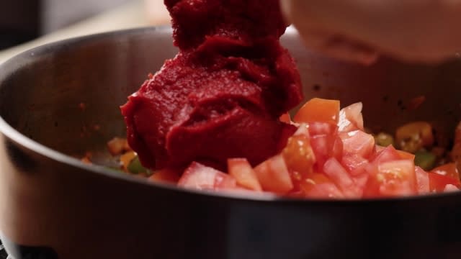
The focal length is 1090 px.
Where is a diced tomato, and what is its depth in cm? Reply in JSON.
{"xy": [206, 178], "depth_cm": 44.0}
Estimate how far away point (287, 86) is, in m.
0.460
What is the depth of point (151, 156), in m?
0.474
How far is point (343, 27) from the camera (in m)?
0.339
